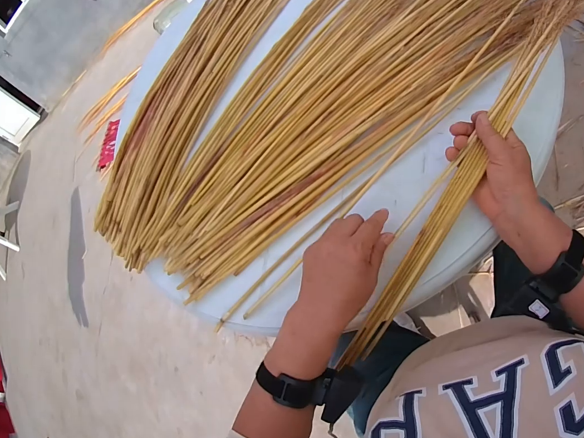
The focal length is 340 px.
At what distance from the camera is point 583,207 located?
77.6 centimetres

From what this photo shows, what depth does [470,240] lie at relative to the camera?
339 mm

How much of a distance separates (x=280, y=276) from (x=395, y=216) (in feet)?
0.53

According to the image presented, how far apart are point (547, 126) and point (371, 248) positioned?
0.884 ft

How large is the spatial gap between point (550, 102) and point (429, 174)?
0.632 ft

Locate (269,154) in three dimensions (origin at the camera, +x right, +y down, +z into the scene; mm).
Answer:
(-32, -86, 462)

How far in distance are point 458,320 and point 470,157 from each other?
76.5 cm

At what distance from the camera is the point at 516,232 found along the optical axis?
0.29 m

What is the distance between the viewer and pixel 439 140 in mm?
381

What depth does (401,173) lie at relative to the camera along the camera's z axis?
39.4 centimetres

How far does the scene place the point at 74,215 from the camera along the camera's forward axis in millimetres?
1916

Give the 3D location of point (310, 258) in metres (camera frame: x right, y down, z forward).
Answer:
(0.017, 0.038, 0.330)

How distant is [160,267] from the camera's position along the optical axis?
53.0cm

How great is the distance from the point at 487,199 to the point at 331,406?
276 millimetres

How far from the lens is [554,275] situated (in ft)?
0.87

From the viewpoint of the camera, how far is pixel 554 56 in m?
0.32

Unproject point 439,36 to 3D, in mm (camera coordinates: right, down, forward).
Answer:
(195, -253, 390)
